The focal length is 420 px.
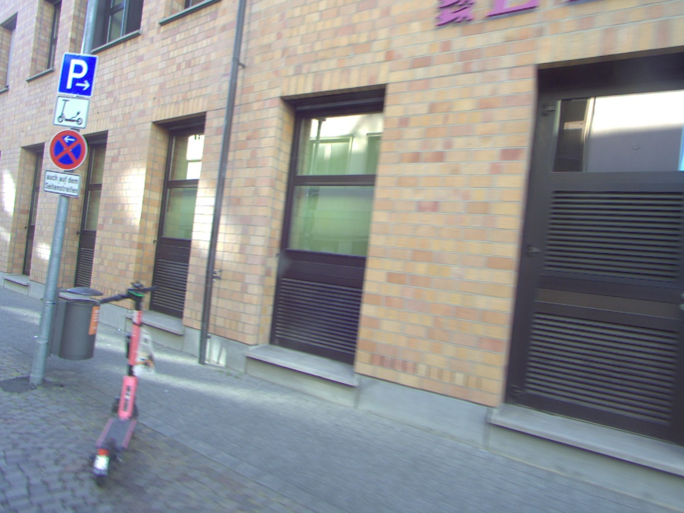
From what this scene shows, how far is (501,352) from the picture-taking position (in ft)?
13.1

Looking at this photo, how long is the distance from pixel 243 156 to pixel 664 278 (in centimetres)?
487

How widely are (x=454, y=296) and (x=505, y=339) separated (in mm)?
612

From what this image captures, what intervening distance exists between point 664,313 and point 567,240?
97 cm

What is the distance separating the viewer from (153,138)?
23.7 ft

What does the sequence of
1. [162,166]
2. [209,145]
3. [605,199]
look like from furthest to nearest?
[162,166]
[209,145]
[605,199]

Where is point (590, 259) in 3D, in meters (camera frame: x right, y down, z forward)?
(2.35, 0.03, 4.10)

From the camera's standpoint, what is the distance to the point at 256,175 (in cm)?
561

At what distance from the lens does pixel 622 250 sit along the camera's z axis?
3956mm

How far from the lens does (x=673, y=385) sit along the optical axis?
3690 millimetres

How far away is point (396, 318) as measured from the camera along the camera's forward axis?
4.52m

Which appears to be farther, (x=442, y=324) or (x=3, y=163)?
(x=3, y=163)

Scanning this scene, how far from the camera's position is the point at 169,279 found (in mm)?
7109

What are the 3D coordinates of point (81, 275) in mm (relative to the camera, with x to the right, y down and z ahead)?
(-5682, 392, 8994)

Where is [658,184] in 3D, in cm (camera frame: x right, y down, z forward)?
(279, -61, 386)

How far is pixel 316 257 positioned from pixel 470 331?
7.08ft

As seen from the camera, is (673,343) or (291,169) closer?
(673,343)

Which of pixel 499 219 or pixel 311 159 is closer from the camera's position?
pixel 499 219

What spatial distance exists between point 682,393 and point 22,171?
13.5 m

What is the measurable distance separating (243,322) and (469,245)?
9.88 ft

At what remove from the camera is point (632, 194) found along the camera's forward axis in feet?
12.9

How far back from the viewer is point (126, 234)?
7.31 metres

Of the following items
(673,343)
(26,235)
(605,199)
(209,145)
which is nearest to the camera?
(673,343)
